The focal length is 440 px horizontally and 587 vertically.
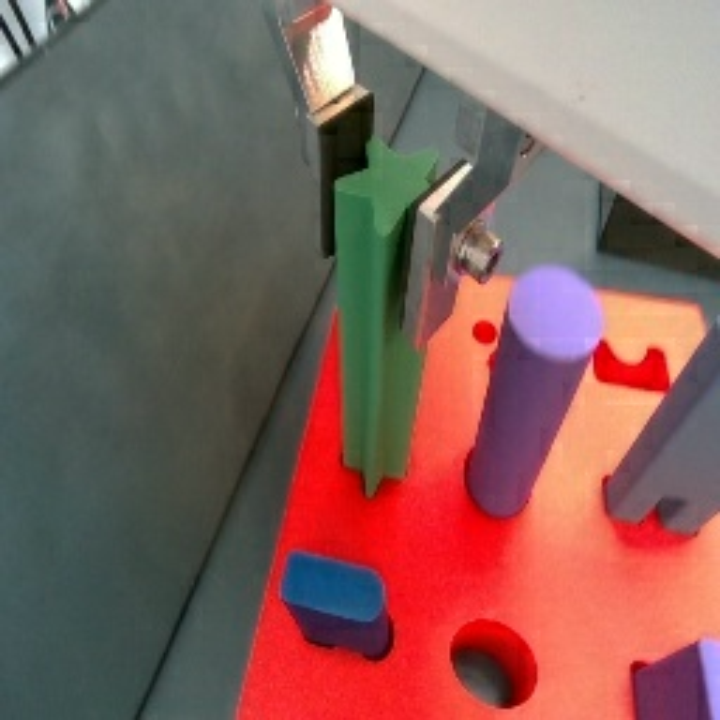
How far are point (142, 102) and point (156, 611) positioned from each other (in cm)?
24.0

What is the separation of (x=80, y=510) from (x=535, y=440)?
0.227m

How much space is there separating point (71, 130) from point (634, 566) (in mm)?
351

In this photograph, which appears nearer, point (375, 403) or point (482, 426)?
point (375, 403)

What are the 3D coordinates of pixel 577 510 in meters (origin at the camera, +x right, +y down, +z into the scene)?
(0.116, 0.056, 0.223)

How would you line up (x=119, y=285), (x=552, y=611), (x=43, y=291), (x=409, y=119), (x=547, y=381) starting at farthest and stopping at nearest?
(x=409, y=119)
(x=119, y=285)
(x=43, y=291)
(x=552, y=611)
(x=547, y=381)

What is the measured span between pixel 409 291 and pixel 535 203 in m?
0.328

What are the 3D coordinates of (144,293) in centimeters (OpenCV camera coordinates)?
(-12.7, -3.2, 27.0)

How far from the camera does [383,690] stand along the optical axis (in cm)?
19.3

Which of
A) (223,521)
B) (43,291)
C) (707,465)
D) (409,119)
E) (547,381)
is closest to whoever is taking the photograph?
(547,381)

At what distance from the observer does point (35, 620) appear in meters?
0.212

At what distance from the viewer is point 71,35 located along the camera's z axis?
10.43 inches

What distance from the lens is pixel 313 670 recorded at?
0.653 ft

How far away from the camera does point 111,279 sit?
0.259m

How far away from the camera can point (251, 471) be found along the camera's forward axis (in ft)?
0.990

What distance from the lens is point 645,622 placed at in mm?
198

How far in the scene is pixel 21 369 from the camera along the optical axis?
0.733 feet

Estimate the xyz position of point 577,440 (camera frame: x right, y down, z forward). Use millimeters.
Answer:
(125, 32, 241)

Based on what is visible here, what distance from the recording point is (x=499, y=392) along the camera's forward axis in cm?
17.5

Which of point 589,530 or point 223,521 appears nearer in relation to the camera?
point 589,530

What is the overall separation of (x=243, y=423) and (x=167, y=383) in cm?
5.4

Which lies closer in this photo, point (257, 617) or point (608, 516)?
point (608, 516)

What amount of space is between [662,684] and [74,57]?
381mm
